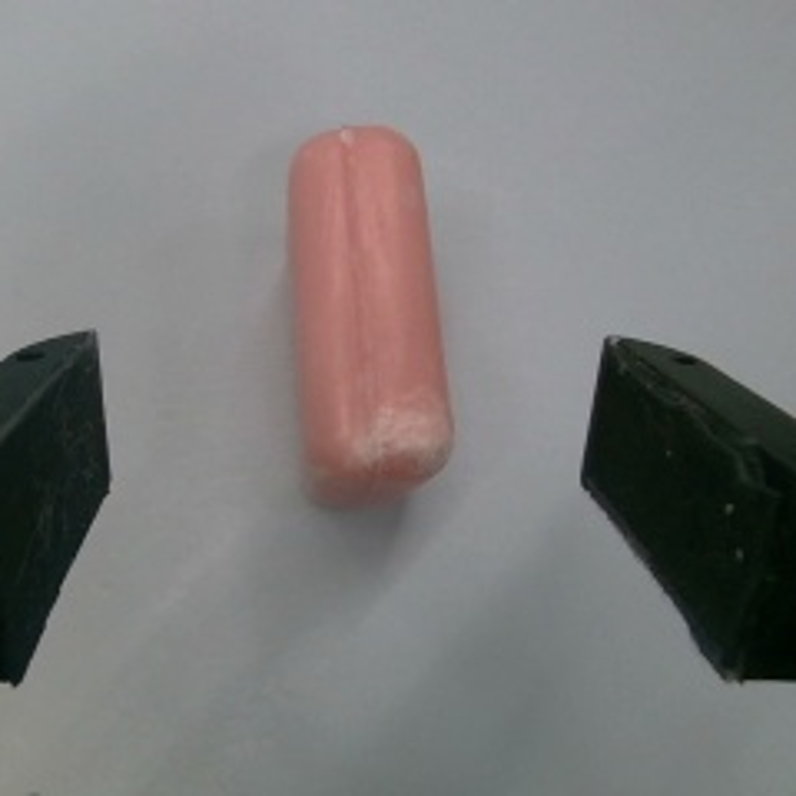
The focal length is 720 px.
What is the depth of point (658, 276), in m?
0.205
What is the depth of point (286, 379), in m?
0.195
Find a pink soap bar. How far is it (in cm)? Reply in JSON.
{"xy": [376, 419], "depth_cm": 13.6}
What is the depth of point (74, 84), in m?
0.220
